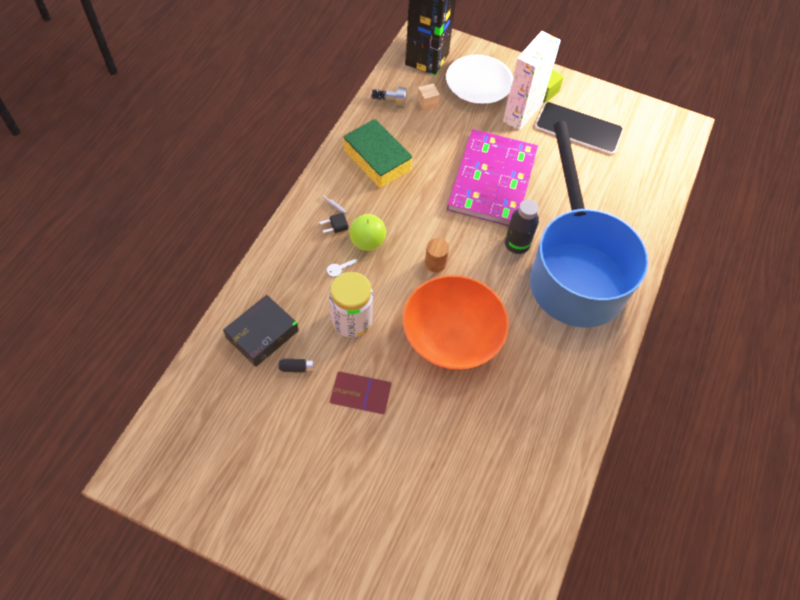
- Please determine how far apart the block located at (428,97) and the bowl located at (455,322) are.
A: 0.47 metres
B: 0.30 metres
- A: 0.47 metres
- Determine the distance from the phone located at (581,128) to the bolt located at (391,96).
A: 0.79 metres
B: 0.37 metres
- B: 0.37 metres
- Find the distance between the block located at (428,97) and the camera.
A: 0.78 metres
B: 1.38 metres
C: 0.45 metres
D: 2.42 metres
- B: 1.38 metres
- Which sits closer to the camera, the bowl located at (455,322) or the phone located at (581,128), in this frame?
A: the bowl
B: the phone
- A: the bowl
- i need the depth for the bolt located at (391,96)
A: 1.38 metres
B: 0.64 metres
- A: 1.38 metres
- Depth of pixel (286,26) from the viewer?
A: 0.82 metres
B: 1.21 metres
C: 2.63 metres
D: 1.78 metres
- C: 2.63 metres
